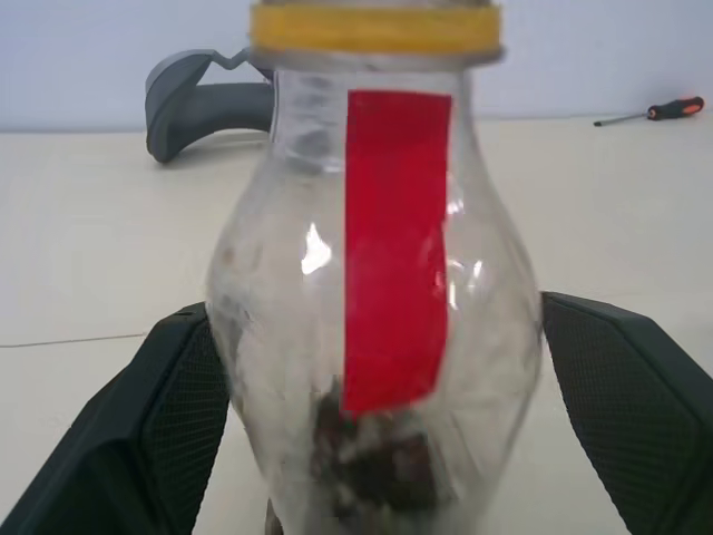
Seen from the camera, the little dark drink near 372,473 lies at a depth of 0.092 meters.
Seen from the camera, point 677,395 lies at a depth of 0.060 meters.
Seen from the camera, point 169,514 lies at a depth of 0.062 meters.
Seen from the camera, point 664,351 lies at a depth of 0.067 meters.
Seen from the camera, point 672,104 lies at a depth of 0.595 meters.
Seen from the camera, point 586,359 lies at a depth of 0.080 meters.
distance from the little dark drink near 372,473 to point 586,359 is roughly 0.048 meters
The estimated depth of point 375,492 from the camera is 0.094 meters.
